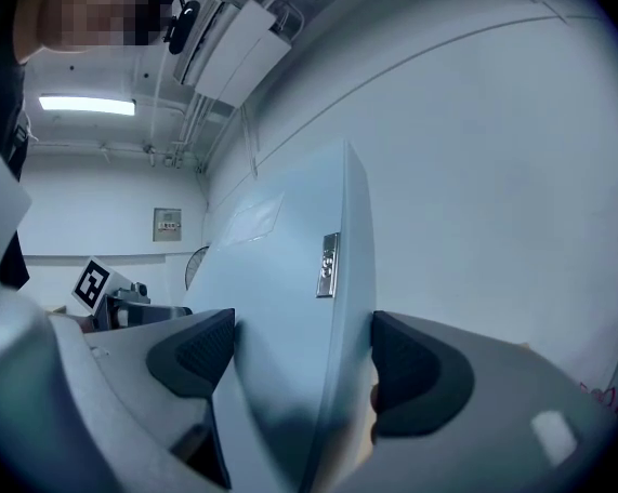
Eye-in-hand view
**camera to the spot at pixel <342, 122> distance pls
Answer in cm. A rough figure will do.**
Depth: 78 cm.

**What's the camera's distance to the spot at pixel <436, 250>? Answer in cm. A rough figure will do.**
It's 55 cm away.

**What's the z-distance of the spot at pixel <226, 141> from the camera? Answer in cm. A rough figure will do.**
Approximately 190 cm.

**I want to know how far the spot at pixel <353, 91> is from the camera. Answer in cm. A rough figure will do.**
I'd say 70 cm.

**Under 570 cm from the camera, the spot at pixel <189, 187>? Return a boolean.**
true

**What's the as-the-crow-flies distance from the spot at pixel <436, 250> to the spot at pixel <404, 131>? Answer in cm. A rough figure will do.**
Estimated: 53 cm.

